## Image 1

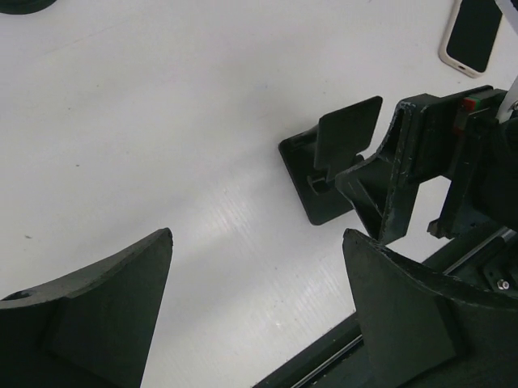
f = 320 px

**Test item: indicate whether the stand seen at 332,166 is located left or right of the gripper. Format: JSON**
{"value": "right"}

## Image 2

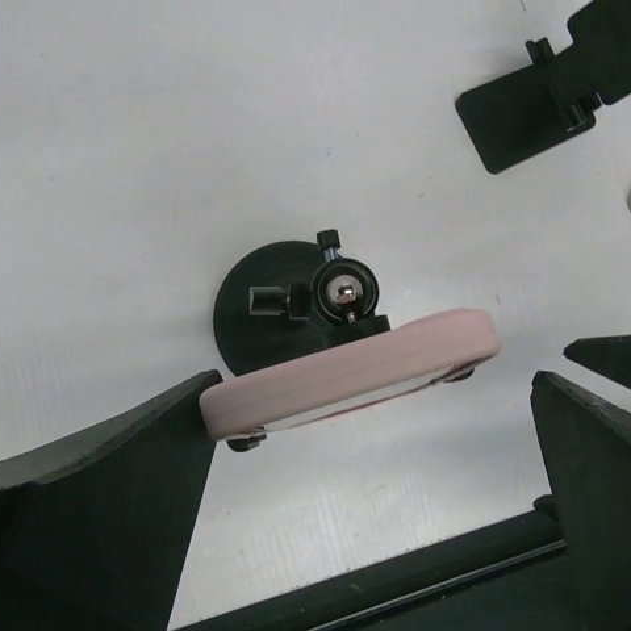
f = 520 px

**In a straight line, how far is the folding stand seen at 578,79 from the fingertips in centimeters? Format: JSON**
{"value_cm": 32}

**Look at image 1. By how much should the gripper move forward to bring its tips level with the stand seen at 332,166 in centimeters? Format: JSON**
{"value_cm": 15}

